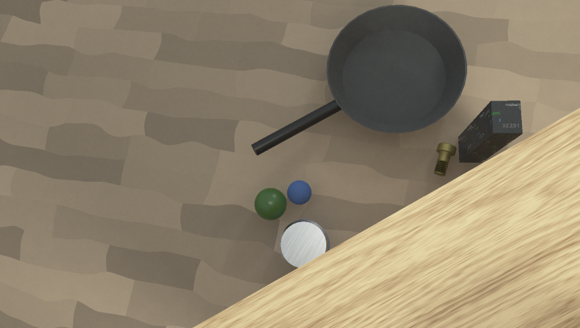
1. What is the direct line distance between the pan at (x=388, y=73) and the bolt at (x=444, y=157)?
0.187 m
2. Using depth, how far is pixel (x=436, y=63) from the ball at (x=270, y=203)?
0.395 m
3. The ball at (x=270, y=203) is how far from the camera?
0.731 m
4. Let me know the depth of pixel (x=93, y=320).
0.791 m
